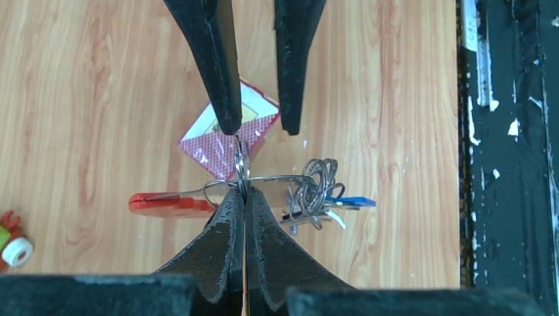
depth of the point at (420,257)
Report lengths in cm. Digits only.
38.0
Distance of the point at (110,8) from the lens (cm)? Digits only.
46.0
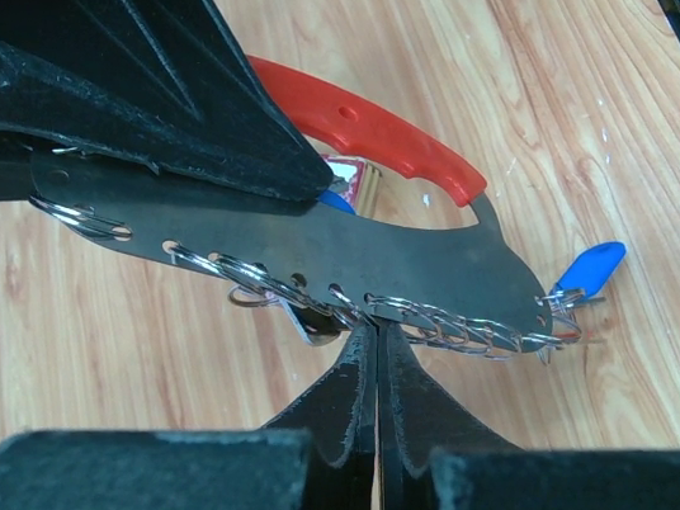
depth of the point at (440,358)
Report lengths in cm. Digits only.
27.7
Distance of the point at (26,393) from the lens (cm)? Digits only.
49.7
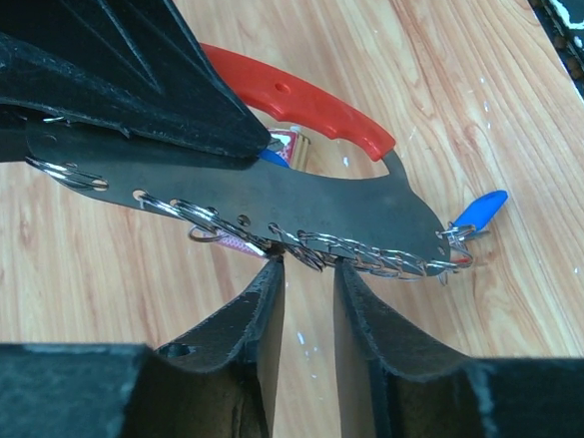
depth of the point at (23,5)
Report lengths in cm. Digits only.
11.4
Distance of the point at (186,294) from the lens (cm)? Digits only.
36.5
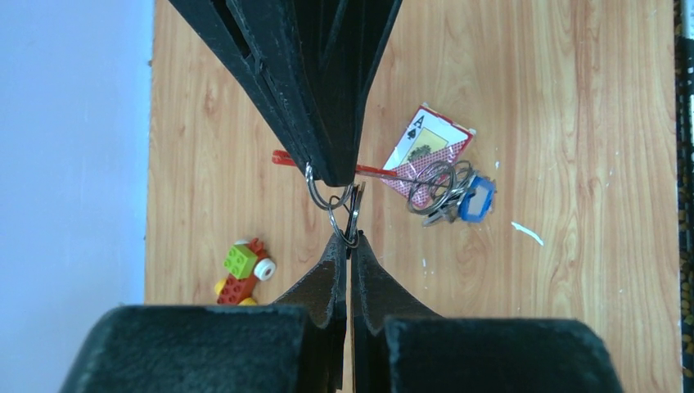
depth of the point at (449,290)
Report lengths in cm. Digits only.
36.7
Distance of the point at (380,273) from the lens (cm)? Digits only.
10.1
